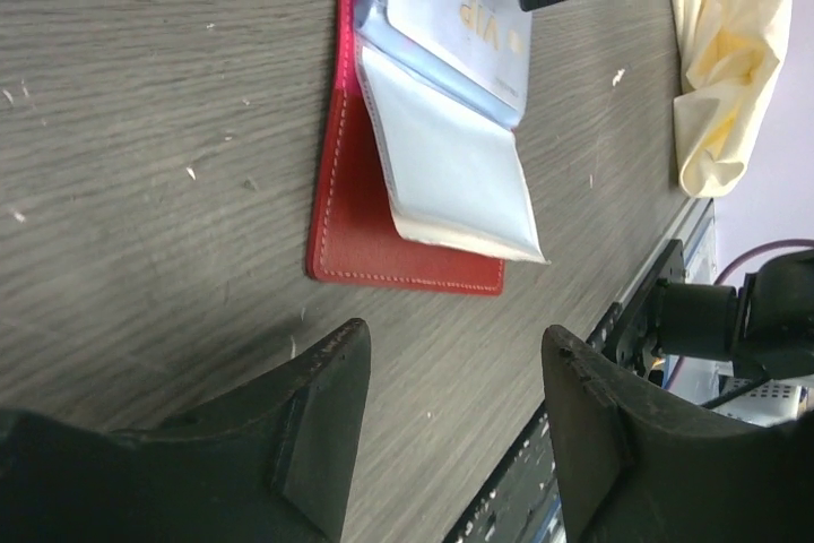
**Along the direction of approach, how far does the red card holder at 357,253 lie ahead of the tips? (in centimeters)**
around 2.4 cm

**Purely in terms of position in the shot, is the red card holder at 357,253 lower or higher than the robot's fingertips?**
higher

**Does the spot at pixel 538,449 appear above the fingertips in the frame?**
no

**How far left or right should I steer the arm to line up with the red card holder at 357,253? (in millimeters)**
31 mm to the left

